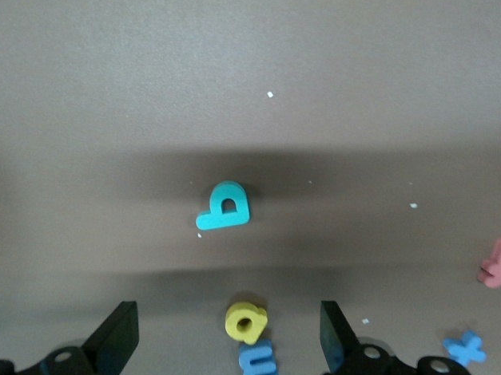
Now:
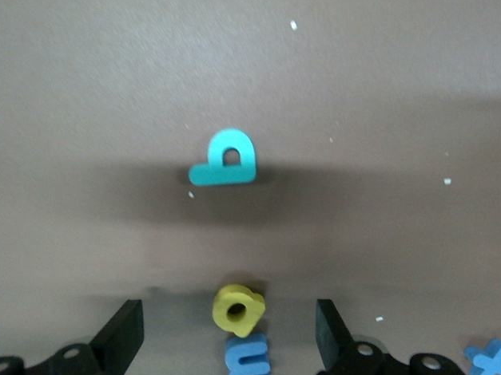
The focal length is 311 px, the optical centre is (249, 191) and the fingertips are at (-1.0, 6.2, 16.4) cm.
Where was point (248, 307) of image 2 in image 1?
[253, 320]
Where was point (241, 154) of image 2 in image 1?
[236, 203]
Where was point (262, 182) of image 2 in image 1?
[256, 221]
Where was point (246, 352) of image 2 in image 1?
[255, 355]
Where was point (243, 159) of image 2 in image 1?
[238, 207]
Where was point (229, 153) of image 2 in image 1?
[227, 202]
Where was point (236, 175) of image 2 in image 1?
[234, 219]
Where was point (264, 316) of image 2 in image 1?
[267, 325]
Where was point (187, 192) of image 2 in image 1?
[196, 233]
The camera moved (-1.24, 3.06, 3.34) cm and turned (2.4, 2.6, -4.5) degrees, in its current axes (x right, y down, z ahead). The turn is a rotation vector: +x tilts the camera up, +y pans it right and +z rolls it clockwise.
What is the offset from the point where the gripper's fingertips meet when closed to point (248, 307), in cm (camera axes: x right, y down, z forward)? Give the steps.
In image 1: (253, 320)
Lens distortion: small
Without the rotation = (253, 320) rotated by (-2.4, -2.6, 4.5) degrees = (228, 335)
Disparity in y = 335 − 307 = 28 px
Pixels from centre = 335 − 191 = 144 px
Depth = (focal length × move down − pixels from centre × move ahead) ÷ disparity = (311 × 3.06 − 144 × 3.34) ÷ 28 = (951.66 − 480.96) ÷ 28 = 470.7 ÷ 28 = 16.8 cm
Right of the camera = (x − centre x) × depth ÷ focal length = (248 − 249) × 16.8 ÷ 311 = -0.1 cm
Down from the camera = (y − centre y) × depth ÷ focal length = (307 − 191) × 16.8 ÷ 311 = 6.3 cm
From the fingertips = (right, down, depth) − fingertips = (-0.1, 6.3, 16.8) − (-1.0, 6.2, 16.4) = (0.9, 0.1, 0.4) cm
Is that point where the fingertips would close? yes
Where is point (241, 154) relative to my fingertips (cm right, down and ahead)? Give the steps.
In image 1: (236, 203)
Lens distortion: small
Without the rotation = (236, 203) rotated by (-2.4, -2.6, 4.5) degrees = (220, 214)
Disparity in y = 214 − 154 = 60 px
Pixels from centre = 214 − 191 = 23 px
Depth = (focal length × move down − pixels from centre × move ahead) ÷ disparity = (311 × 3.06 − 23 × 3.34) ÷ 60 = (951.66 − 76.82) ÷ 60 = 874.84 ÷ 60 = 14.6 cm
Right of the camera = (x − centre x) × depth ÷ focal length = (241 − 249) × 14.6 ÷ 311 = -0.4 cm
Down from the camera = (y − centre y) × depth ÷ focal length = (154 − 191) × 14.6 ÷ 311 = -1.7 cm
From the fingertips = (right, down, depth) − fingertips = (-0.4, -1.7, 14.6) − (-1.0, 6.2, 16.4) = (0.6, -7.9, -1.8) cm
Is that point where the fingertips would close? no
